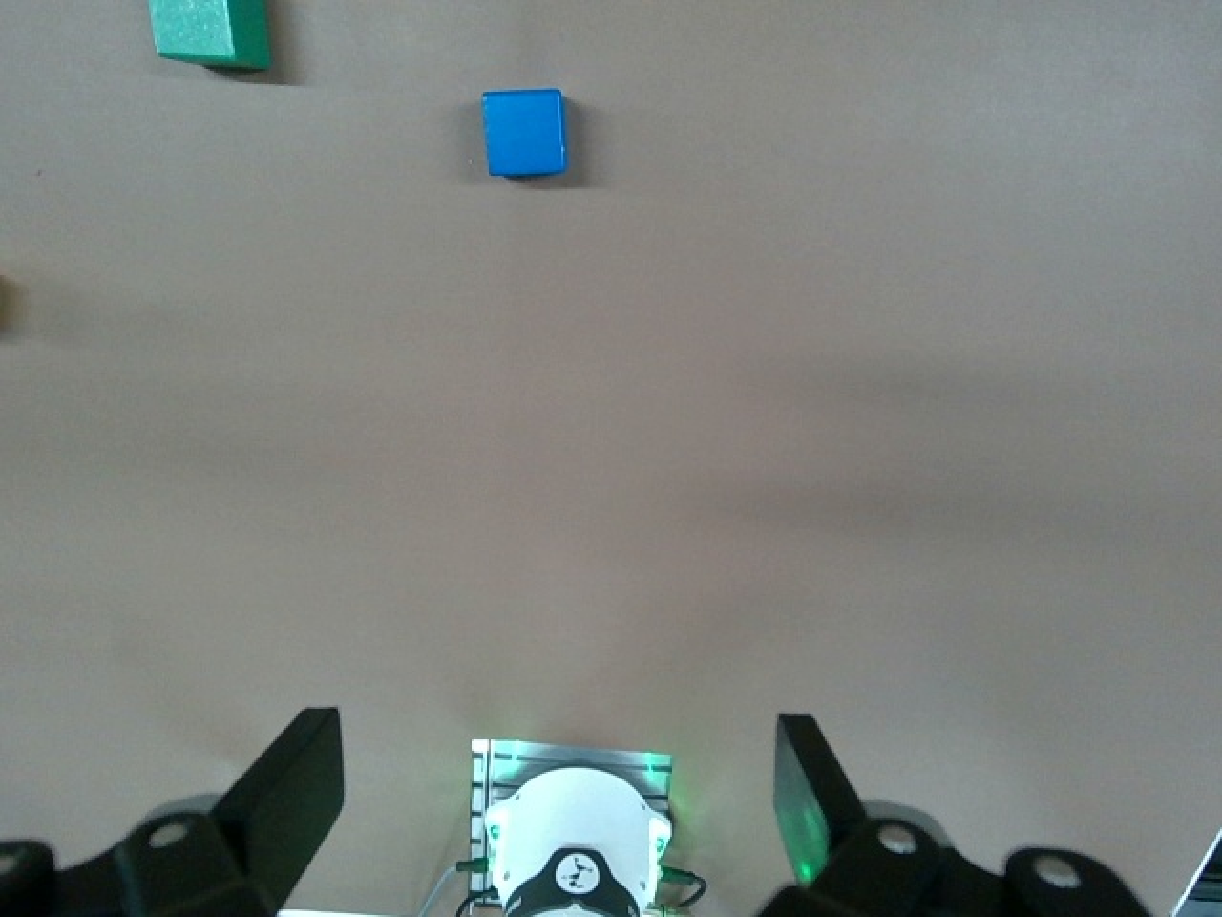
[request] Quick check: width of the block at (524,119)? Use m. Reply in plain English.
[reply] From the image, the width of the block at (524,119) is estimated at 0.050 m.
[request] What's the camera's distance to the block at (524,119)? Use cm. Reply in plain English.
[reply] The z-distance from the camera to the block at (524,119) is 46.9 cm.
